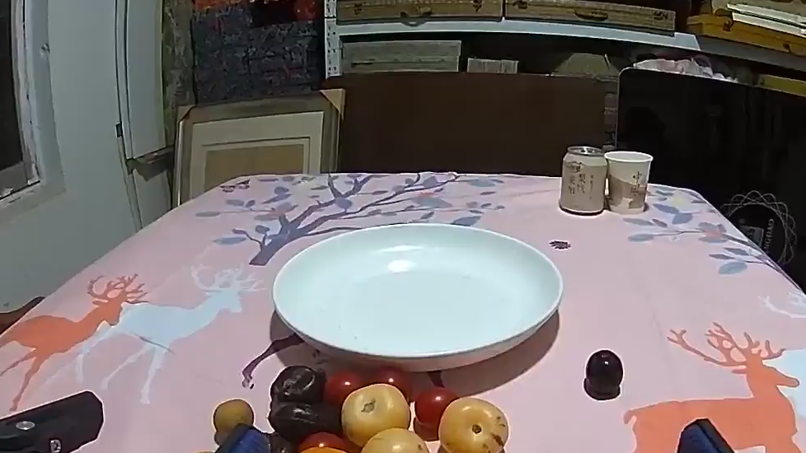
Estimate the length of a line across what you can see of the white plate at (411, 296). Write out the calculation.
Real span: about 24.8 cm
Edge pixels: (274, 302), (561, 293)
Apparent span = sqrt((561 - 274)^2 + (302 - 293)^2) = 287 px
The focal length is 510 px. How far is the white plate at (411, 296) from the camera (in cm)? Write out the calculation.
Depth = focal length * real span / apparent span = 510 * 24.8 / 287 = 44.1 cm
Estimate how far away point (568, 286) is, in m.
0.518
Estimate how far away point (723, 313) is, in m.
0.457
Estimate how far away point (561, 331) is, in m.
0.437
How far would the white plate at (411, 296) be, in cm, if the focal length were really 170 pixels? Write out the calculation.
Depth = focal length * real span / apparent span = 170 * 24.8 / 287 = 14.7 cm
